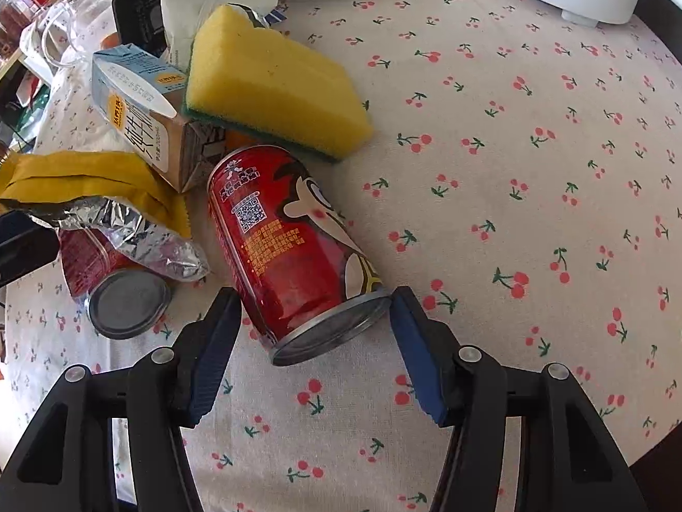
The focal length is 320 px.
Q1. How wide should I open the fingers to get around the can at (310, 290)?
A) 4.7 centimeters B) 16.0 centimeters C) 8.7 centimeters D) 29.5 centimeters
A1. A

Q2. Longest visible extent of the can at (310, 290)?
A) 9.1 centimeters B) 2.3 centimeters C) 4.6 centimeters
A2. A

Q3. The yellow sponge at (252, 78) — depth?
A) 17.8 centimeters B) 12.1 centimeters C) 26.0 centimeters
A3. B

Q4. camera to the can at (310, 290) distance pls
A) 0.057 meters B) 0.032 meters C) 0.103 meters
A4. C

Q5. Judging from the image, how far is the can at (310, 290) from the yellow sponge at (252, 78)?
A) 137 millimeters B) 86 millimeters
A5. B

